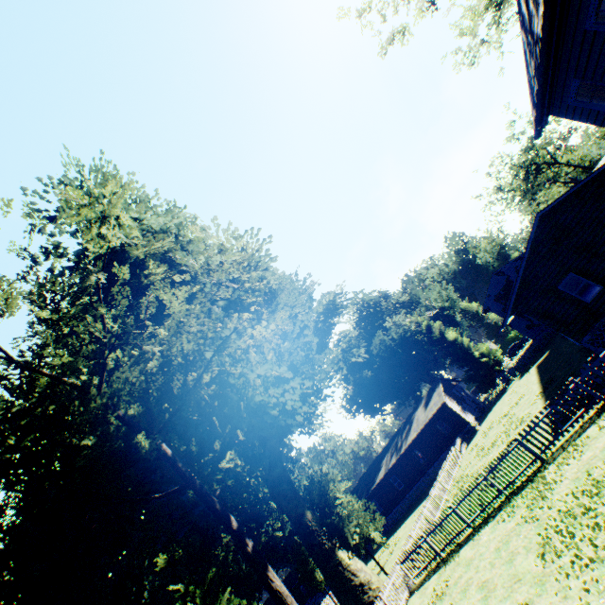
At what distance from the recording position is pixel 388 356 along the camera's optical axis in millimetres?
51406

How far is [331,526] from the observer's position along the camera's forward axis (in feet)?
65.0

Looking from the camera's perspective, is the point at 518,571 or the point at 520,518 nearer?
the point at 518,571

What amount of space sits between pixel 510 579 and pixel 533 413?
1371 cm

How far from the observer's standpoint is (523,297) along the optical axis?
18.2 m

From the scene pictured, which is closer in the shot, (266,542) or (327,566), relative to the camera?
(327,566)

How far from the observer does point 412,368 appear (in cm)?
5294

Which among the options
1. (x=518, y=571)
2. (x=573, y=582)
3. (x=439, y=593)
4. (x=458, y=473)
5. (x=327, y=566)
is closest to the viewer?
(x=573, y=582)

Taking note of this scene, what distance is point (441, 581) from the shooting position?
13.5 m

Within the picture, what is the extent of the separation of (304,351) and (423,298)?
144ft

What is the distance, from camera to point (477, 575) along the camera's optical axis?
1121 cm

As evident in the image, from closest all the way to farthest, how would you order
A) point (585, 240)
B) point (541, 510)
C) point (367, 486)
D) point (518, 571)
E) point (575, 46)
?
1. point (575, 46)
2. point (518, 571)
3. point (541, 510)
4. point (585, 240)
5. point (367, 486)

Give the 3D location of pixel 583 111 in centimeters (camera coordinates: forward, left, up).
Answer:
(753, -700, 477)

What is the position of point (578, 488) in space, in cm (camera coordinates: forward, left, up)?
(959, -874, -589)

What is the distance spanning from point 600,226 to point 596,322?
17.1 ft

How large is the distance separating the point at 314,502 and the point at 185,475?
14446mm

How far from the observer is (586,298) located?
2592 centimetres

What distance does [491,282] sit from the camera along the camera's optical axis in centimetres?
4728

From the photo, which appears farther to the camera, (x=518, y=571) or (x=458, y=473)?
(x=458, y=473)

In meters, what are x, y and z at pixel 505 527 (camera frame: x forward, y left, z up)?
(11.97, -8.02, -8.92)

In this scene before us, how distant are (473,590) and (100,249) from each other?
1879 cm

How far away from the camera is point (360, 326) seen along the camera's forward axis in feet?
196

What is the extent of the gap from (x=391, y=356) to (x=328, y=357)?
15094 millimetres
